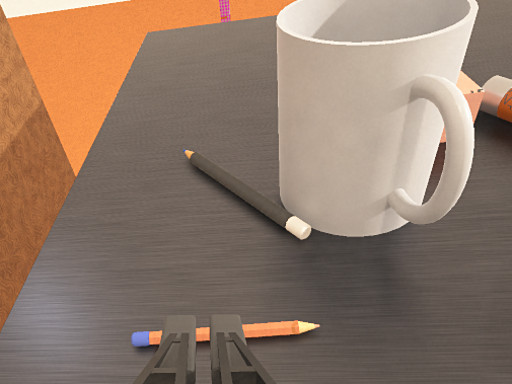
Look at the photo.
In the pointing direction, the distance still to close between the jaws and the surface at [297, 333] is 4.9 cm.
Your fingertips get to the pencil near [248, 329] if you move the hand 2.3 cm to the right, 2.6 cm down and 5.1 cm forward.
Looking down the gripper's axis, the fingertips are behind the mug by 6.0 cm.
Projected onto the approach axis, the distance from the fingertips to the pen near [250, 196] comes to 13.6 cm.
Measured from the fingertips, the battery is 29.3 cm away.
